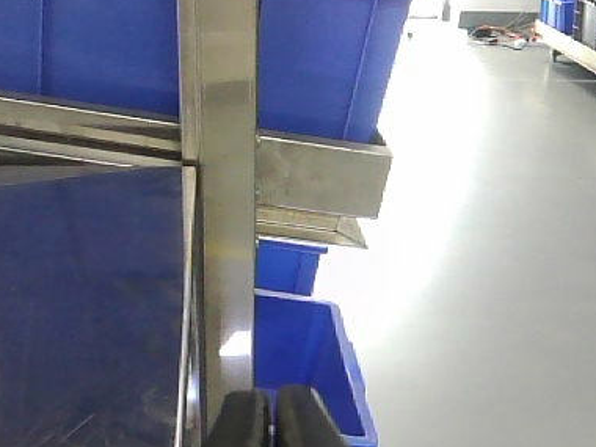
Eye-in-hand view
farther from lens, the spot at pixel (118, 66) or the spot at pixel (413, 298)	The spot at pixel (413, 298).
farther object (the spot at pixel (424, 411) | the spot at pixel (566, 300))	The spot at pixel (566, 300).
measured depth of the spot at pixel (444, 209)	8.8 feet.
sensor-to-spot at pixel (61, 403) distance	1.2 feet.
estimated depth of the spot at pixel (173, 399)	1.2 feet.
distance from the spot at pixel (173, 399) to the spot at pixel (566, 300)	6.3 feet.
